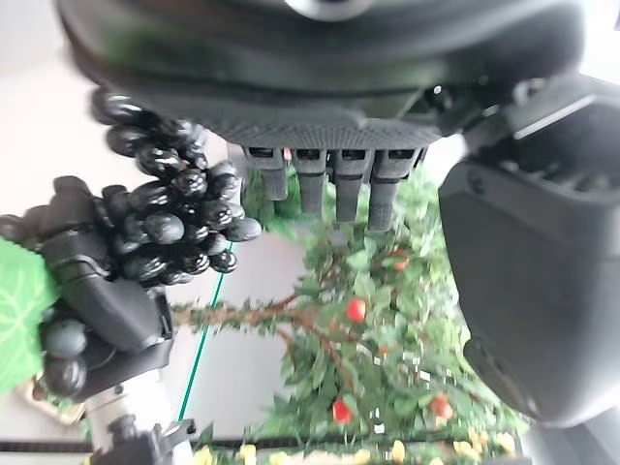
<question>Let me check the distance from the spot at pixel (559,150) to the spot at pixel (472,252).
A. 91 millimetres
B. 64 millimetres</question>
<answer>B</answer>
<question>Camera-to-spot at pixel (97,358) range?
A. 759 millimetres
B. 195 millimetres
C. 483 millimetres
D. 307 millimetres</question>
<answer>B</answer>
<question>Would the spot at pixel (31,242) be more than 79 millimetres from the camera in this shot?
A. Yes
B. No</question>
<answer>A</answer>
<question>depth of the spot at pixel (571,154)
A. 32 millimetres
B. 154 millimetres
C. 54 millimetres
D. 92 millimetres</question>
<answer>D</answer>
